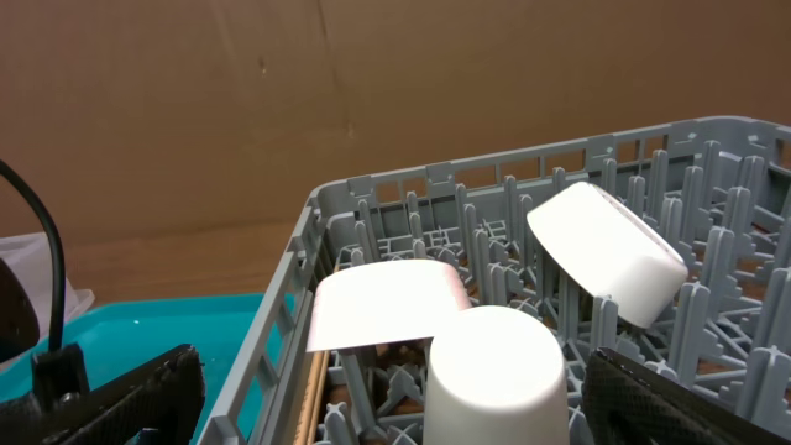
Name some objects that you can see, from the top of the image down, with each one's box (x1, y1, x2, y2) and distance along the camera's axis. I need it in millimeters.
1. gray plastic dish rack: [199, 116, 791, 445], 441 mm
2. turquoise plastic tray: [0, 294, 282, 443], 434 mm

